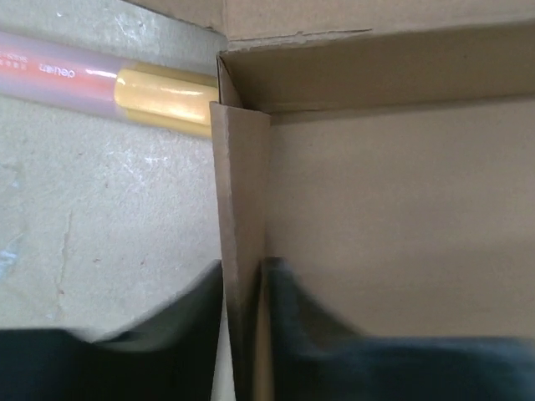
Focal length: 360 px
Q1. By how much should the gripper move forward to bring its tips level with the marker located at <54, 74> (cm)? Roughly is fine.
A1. approximately 5 centimetres

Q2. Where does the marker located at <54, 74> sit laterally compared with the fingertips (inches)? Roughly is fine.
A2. left 3 inches

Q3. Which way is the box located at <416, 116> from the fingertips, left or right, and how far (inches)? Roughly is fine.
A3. right 3 inches

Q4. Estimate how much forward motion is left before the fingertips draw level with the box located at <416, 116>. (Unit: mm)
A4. approximately 45 millimetres

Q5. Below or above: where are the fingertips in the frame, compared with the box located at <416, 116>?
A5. below

